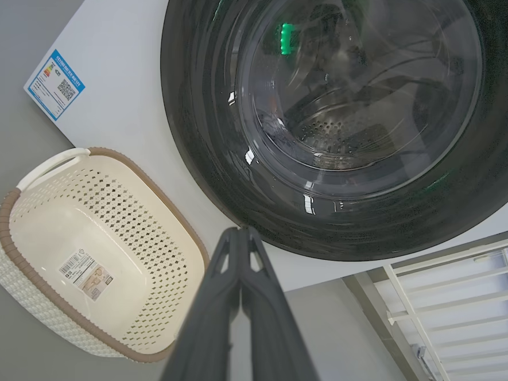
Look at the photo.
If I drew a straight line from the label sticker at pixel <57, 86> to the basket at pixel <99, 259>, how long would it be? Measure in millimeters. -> 287
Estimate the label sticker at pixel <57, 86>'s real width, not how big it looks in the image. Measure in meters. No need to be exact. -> 0.07
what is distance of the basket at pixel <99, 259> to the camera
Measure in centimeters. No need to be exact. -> 47
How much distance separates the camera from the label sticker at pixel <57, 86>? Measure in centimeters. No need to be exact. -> 44
